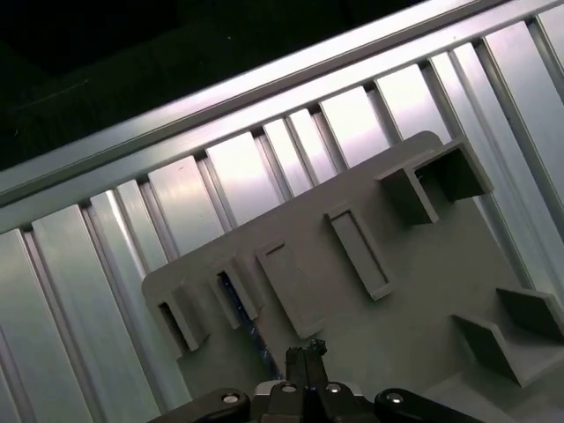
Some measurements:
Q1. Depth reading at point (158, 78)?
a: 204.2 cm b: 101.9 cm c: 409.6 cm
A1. b: 101.9 cm

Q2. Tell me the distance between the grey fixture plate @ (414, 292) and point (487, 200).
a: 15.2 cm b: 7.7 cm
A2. b: 7.7 cm

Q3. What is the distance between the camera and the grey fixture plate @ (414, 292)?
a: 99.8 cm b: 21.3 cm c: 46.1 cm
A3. b: 21.3 cm

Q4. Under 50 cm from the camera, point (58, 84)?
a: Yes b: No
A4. b: No

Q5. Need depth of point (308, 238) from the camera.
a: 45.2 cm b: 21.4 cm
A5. b: 21.4 cm

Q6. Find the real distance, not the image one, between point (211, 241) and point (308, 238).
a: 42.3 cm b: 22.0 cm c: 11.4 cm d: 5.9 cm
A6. d: 5.9 cm

